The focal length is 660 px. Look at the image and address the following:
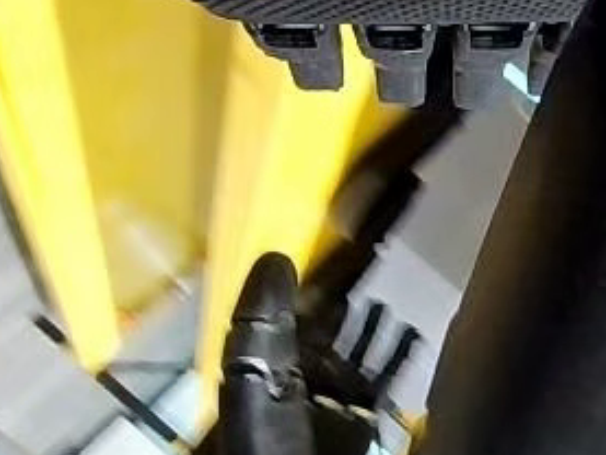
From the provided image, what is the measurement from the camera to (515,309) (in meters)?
0.07

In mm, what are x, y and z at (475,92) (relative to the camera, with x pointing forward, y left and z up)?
(151, -40, 32)

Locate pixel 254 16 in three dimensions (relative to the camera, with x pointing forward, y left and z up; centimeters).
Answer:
(9.0, 0.6, 2.8)

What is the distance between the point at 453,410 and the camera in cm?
8.7

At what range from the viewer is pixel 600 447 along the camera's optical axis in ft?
0.23

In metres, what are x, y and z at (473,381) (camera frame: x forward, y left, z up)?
(0.081, -0.021, -0.019)

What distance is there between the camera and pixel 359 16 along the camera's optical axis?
0.08 m

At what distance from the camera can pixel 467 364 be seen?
3.25 inches

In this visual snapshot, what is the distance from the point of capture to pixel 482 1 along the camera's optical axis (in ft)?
0.25

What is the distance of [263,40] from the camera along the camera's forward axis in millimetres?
138

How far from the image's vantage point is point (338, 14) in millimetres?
85

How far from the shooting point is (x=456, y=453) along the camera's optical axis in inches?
3.38
